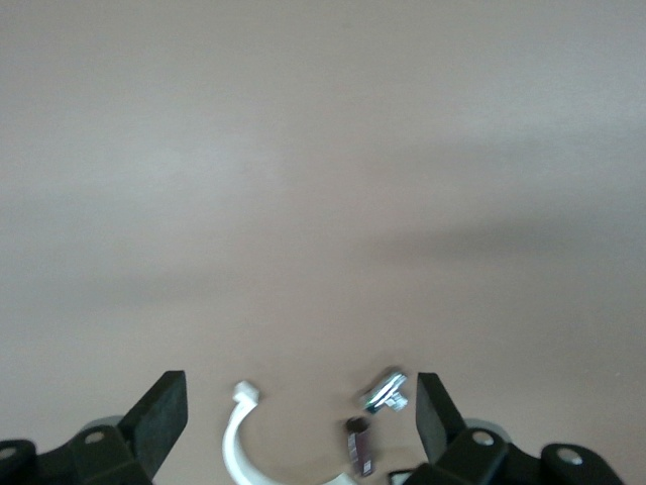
Query: Now find how far the point near (236,445) is from the surface at (589,323). Report lengths in inches.
Result: Looks like 17.3 inches.
Query: Determine the distance from the surface at (30,166) to the surface at (143,130). Report lengths in inches.
Result: I'd say 5.3 inches.
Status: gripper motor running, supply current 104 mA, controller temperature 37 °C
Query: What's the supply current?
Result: The supply current is 104 mA.
Query: Less than 7 inches between the lens and the surface at (143,130)?
Result: no
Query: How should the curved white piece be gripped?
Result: Gently, across its narrow curved band.
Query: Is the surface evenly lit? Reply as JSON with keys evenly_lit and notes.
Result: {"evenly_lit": false, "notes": "soft bright patches and faint shadows"}
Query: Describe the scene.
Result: A robot gripper's two black fingers reach in from the bottom of the view over a plain, pale greyish-beige surface. Between them lie a curved white piece, a small shiny metal part and a short dark cylinder. The rest of the surface is empty apart from soft shadows and reflections.
Query: What's the depth to the point near (236,445) (inches)?
Result: That's 18.9 inches.
